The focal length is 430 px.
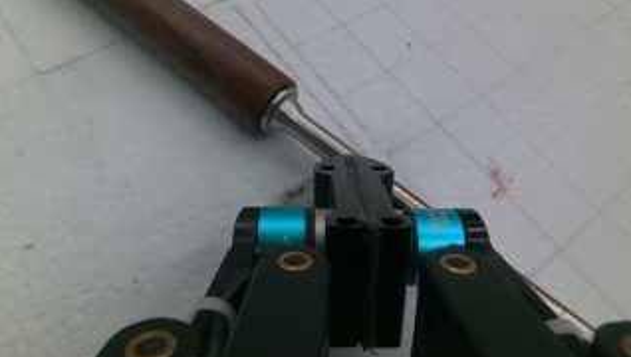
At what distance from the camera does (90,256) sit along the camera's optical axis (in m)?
0.099

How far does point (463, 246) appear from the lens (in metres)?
0.073

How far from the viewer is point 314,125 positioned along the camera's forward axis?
11.1 centimetres

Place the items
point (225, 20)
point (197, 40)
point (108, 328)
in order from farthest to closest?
point (225, 20), point (197, 40), point (108, 328)

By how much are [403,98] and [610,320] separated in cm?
7.9

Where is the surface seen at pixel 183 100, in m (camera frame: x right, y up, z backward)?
(-0.038, 0.022, -0.122)

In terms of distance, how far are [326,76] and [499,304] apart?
9.0cm

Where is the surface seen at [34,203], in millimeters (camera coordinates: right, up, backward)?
(-68, -6, -103)

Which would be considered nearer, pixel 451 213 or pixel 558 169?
pixel 451 213

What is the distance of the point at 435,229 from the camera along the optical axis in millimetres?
80

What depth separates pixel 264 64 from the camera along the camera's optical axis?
0.376 ft

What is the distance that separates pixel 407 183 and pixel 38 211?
0.307ft

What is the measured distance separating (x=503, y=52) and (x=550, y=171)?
46 mm

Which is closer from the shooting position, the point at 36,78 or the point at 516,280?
the point at 516,280

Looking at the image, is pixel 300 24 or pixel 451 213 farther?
pixel 300 24

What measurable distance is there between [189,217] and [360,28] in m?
0.084

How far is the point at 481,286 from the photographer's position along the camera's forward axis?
0.064 m

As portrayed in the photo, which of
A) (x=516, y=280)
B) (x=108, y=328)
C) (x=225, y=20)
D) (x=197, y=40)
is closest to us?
(x=516, y=280)

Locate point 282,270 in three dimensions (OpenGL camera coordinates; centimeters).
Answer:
(-0.5, -1.4, -6.7)

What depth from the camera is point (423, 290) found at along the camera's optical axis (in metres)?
0.070

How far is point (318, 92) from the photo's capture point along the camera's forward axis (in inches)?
5.09

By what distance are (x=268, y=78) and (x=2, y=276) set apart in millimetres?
76

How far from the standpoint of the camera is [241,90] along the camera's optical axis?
11.4 cm
